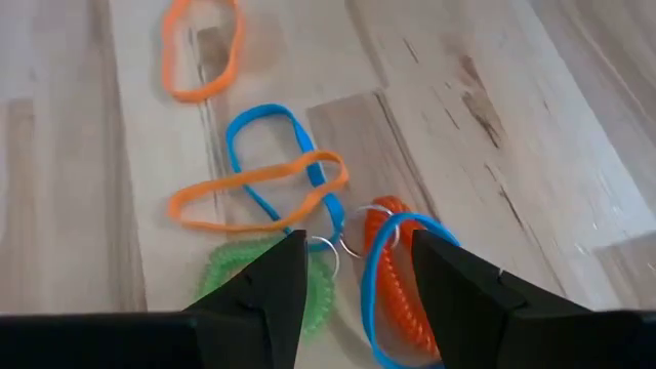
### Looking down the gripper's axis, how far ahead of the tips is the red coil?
0.9 cm

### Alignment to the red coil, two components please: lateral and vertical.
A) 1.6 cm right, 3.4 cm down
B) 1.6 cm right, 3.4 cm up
A

